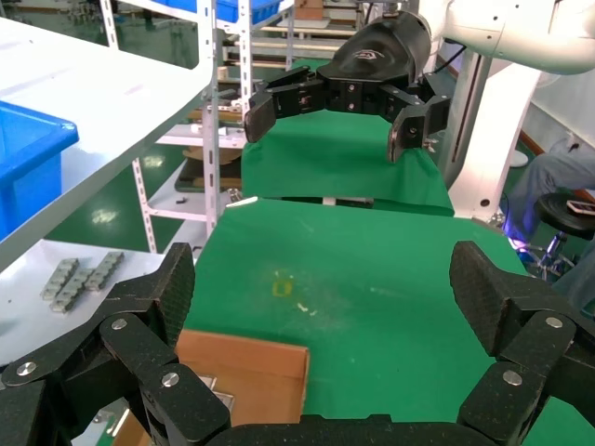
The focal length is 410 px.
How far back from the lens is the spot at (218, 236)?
0.789 metres.
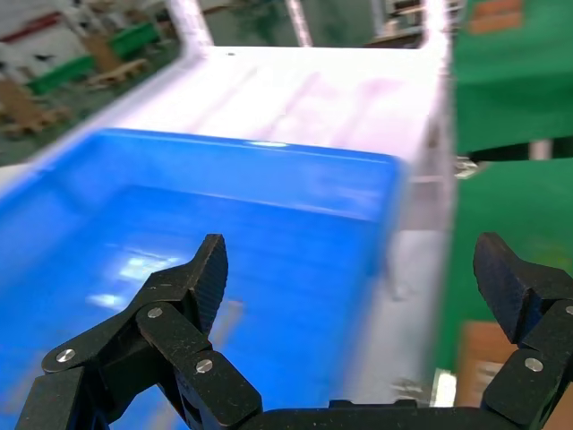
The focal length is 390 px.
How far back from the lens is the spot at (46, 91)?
4.053 metres.
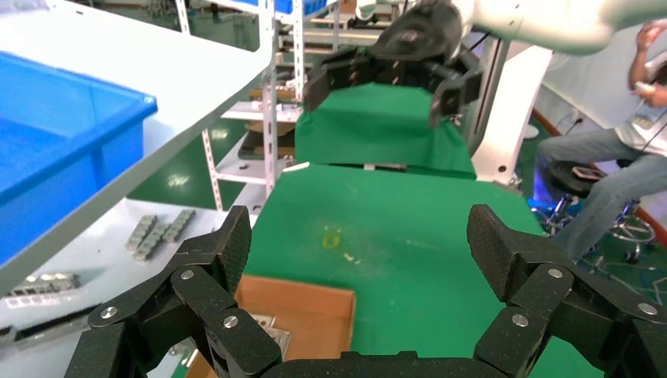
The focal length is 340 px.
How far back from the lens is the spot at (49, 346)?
0.583 metres.
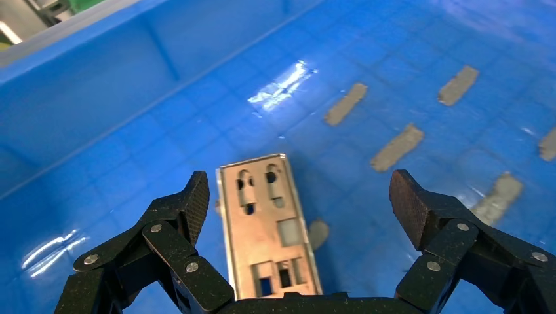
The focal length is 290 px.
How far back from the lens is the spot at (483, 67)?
0.242 metres.
